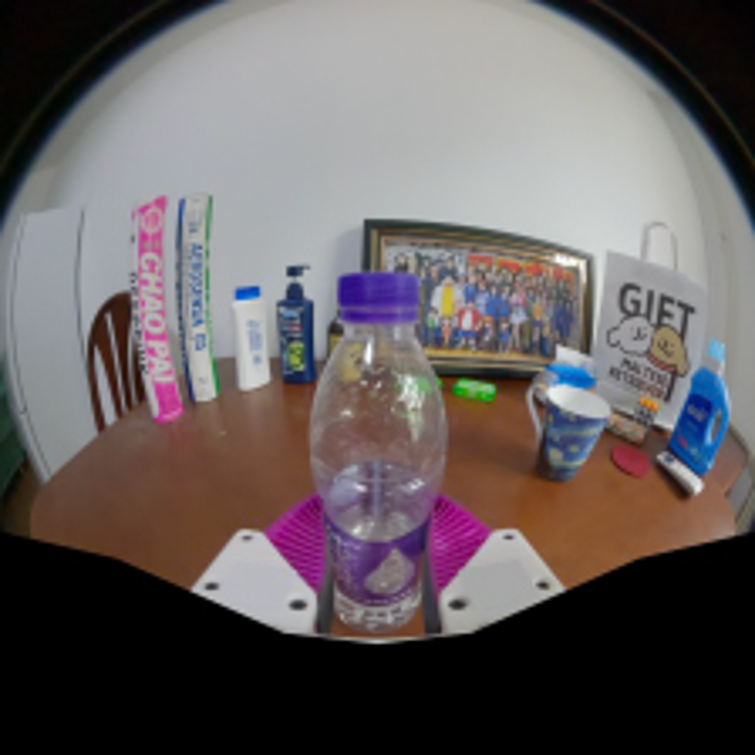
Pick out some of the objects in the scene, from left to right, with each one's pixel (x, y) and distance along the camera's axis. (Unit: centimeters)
1. pink cardboard tube: [149, 325], 35.2 cm
2. white bottle: [247, 305], 49.9 cm
3. dark blue pump bottle: [294, 315], 53.5 cm
4. green plastic object: [470, 389], 54.8 cm
5. framed group photo: [493, 305], 62.9 cm
6. blue patterned mug: [574, 419], 27.2 cm

